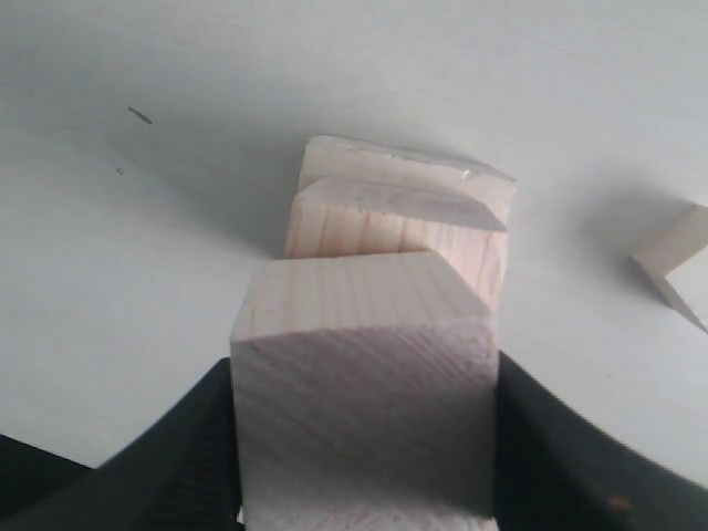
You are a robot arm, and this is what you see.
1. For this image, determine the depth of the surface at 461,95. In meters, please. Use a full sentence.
From the lens, the surface at 461,95 is about 0.268 m away.
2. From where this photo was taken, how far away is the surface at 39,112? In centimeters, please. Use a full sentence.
The depth of the surface at 39,112 is 28.9 cm.
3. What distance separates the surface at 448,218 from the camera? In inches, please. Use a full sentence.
Relative to the camera, the surface at 448,218 sits at a depth of 6.0 in.
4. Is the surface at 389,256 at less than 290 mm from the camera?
Yes.
